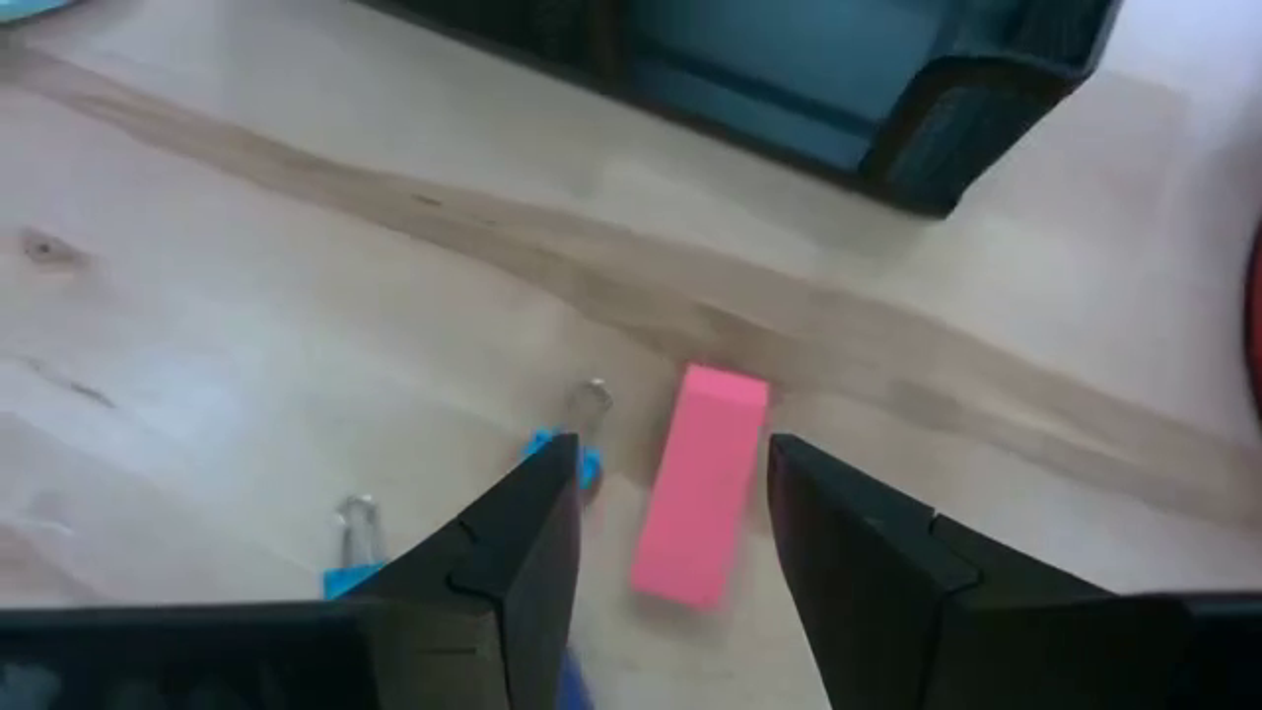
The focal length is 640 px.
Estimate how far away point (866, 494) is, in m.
0.083
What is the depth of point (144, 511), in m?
0.150
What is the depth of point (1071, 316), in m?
0.143
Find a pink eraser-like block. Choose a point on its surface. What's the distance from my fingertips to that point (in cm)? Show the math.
Where the fingertips would meet: at (692, 460), depth ≈ 10.9 cm
Pink eraser-like block: at (691, 535), depth ≈ 13.5 cm
Forward = object depth − fingertip depth = 13.5 − 10.9 = 2.6 cm
Right of the fingertips ≈ 0.2 cm
Down from the fingertips ≈ 2.0 cm
Total distance = √(forward² + right² + down²) = √(2.6² + 0.2² + 2.0²) = 3.3 cm
